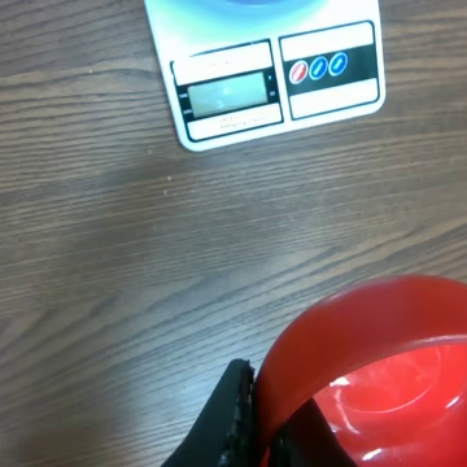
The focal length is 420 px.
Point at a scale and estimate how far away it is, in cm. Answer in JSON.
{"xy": [273, 62], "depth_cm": 28.2}
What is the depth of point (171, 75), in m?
0.273
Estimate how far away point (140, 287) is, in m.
0.323
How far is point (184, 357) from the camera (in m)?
0.343
